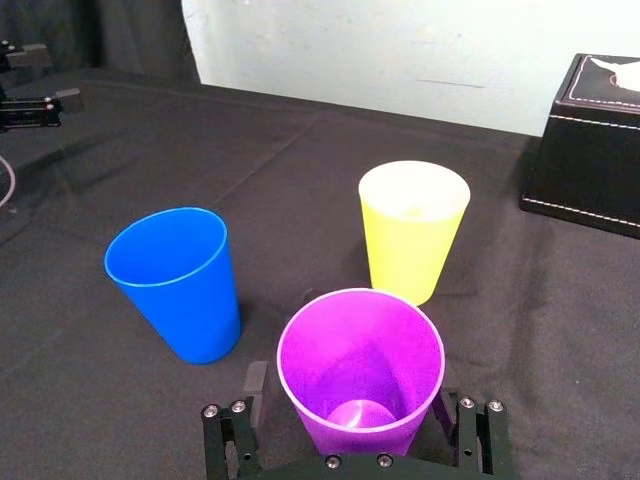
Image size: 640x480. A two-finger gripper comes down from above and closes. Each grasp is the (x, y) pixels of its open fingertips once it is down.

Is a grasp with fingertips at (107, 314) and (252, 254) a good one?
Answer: Yes

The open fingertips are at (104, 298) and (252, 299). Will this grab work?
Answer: Yes

